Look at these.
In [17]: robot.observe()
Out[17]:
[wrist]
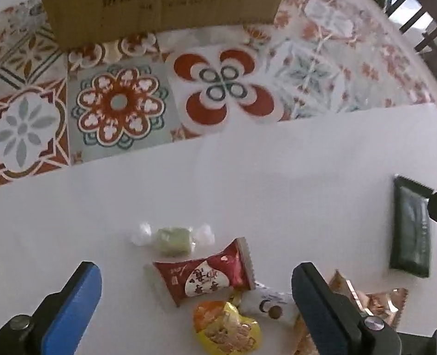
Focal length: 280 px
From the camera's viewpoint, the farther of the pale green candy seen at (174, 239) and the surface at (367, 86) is the surface at (367, 86).
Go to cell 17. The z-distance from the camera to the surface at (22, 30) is 0.244 metres.
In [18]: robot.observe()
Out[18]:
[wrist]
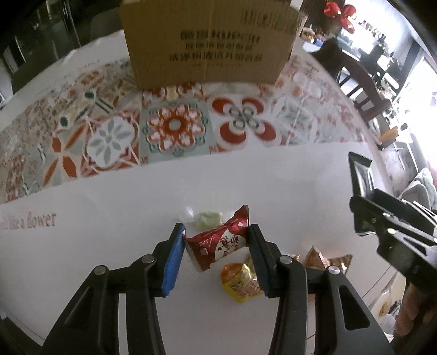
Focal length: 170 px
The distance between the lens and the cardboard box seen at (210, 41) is 0.150 metres.
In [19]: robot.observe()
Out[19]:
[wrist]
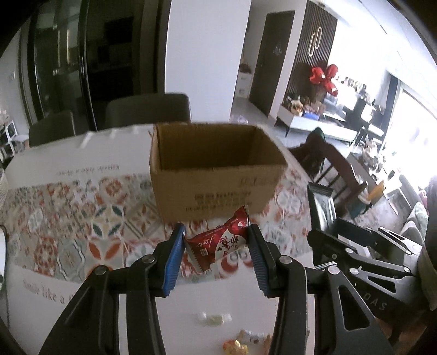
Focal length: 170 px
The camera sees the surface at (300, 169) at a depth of 0.519 metres.
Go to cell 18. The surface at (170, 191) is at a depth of 0.166 metres.
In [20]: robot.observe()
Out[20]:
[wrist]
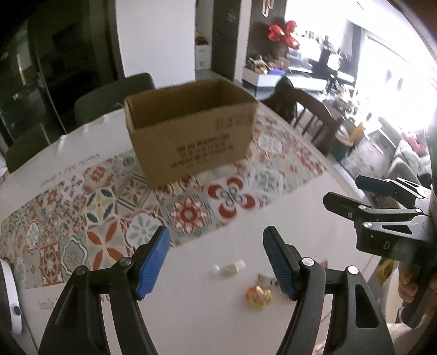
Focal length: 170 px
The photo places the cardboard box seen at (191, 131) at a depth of 0.254 metres.
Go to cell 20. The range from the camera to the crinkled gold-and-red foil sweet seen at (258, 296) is 0.206 metres.
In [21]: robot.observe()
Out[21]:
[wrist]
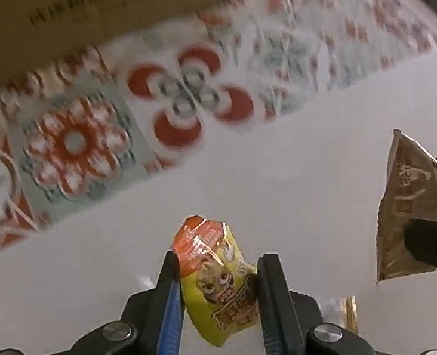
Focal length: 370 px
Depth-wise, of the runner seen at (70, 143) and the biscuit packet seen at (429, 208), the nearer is the biscuit packet.
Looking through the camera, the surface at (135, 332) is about 0.077 metres away.
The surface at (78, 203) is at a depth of 0.220 metres.
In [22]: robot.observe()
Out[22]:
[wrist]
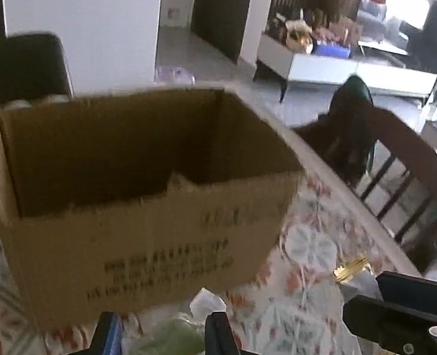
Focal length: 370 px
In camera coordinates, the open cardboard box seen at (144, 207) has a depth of 0.224 metres.
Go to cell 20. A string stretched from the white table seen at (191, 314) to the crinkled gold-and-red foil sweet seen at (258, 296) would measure 0.105 metres.
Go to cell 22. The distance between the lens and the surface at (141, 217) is 0.229 metres.
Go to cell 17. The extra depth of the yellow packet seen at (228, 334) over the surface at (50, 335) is 0.090 metres.
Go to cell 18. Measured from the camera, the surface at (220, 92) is 0.218 metres away.
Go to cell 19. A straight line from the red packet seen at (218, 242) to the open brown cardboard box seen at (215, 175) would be 0.148 metres long.
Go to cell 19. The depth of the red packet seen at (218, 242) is 0.108 metres.
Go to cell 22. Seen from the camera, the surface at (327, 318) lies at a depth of 0.355 metres.
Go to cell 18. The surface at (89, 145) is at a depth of 0.172 metres.
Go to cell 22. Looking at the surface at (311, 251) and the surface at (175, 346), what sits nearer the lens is the surface at (175, 346).
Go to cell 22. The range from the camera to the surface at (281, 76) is 2.397 metres.
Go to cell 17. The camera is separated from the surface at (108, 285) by 0.165 metres.
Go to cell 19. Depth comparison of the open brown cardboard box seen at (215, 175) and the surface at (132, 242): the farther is the surface at (132, 242).
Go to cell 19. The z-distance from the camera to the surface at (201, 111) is 1.358 metres.
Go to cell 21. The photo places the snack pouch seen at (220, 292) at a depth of 0.107 metres.
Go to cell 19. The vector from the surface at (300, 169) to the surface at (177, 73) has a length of 1.128 metres.
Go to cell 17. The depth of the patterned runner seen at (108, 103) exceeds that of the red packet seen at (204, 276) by 0.056 metres.
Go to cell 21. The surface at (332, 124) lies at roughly 0.264 metres from the camera.
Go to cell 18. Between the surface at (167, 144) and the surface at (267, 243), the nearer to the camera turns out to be the surface at (267, 243).
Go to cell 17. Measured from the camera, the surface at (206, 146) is 0.211 metres away.
